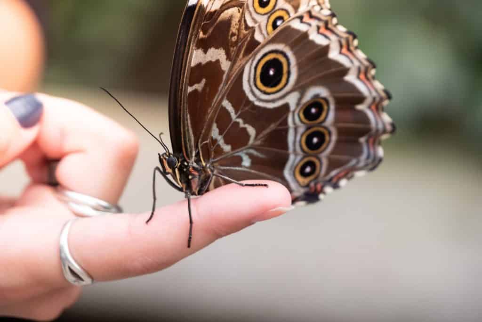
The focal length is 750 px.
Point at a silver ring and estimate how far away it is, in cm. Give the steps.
Location: (71, 262)
Edges: (62, 228), (79, 285)
Span in pixels = sqrt((79 - 62)^2 + (285 - 228)^2) = 59 px
Physical span ≈ 1.8 cm
Depth = focal length * physical span / span in pixels = 750 * 1.8 / 59 = 22.9 cm
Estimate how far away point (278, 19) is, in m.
0.245
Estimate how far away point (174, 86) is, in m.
0.228
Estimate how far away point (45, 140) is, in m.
0.265
